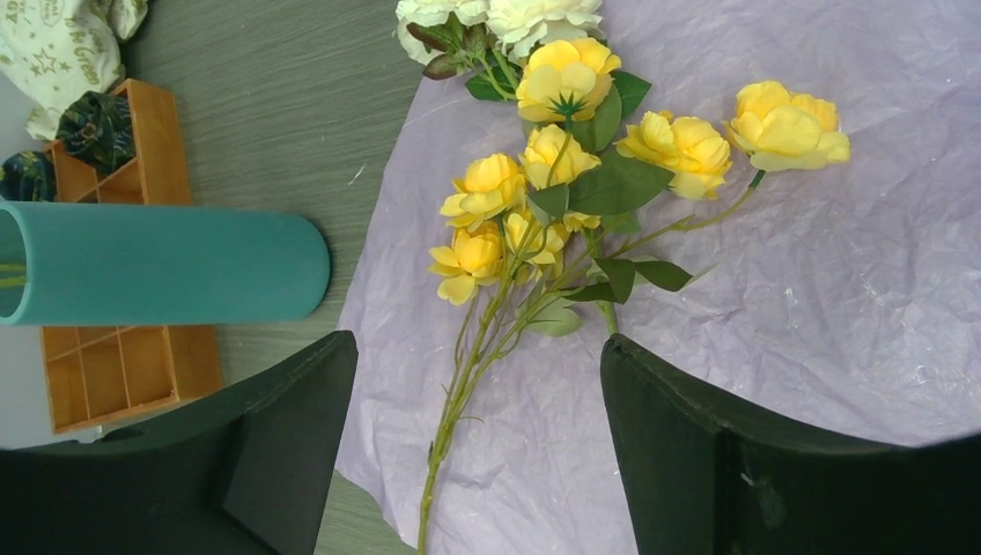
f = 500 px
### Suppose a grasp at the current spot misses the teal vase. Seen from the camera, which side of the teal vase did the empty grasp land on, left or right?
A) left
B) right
B

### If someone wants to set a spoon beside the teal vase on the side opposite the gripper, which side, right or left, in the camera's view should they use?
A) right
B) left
B

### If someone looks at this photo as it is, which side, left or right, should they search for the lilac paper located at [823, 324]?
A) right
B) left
A

